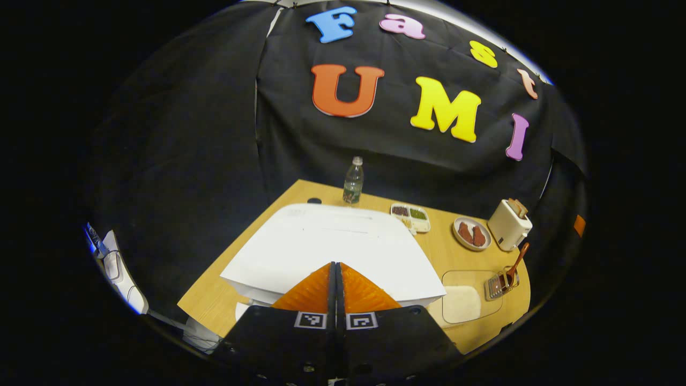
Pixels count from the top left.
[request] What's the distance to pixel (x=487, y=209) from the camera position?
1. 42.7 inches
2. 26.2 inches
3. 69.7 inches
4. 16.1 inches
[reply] 2
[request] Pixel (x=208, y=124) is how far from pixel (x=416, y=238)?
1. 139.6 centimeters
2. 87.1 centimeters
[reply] 2
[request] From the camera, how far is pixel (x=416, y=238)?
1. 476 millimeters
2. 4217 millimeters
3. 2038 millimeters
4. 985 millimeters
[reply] 1
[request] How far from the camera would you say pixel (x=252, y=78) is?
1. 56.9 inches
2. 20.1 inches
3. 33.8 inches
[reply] 2
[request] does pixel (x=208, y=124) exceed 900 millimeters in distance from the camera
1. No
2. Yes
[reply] 1
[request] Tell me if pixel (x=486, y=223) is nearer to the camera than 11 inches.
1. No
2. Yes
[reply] 1
